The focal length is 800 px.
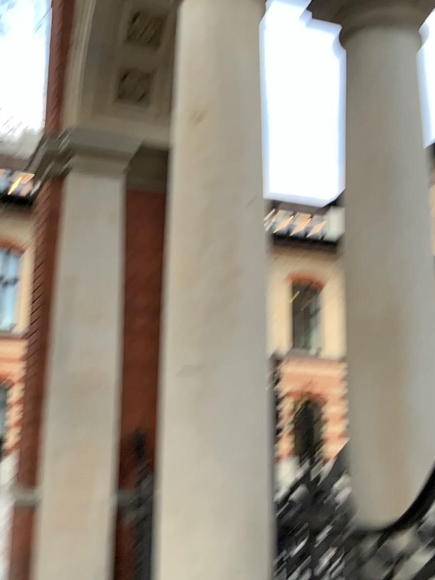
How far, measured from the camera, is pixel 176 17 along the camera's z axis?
121 inches

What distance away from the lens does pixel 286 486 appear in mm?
2855

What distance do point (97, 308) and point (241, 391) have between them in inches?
90.4

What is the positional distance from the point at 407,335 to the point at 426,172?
0.64 m

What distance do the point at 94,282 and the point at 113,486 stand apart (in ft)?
3.91

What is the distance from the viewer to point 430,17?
3.29 metres

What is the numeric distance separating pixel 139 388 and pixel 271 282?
2.10 meters

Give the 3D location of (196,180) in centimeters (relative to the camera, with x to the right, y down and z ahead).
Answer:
(-8, -39, 282)

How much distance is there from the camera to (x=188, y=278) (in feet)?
9.01

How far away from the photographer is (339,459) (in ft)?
9.50

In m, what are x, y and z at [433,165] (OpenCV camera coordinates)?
(0.80, -0.46, 2.97)

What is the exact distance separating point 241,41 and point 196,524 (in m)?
1.70

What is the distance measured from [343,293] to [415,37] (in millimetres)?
1132

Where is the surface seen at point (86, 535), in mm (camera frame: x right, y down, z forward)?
(-731, 1368, 4538)

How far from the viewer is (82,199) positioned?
16.2 feet

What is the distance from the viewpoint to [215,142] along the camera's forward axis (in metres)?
2.85

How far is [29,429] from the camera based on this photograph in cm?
480

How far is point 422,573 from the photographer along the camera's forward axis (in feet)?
7.58
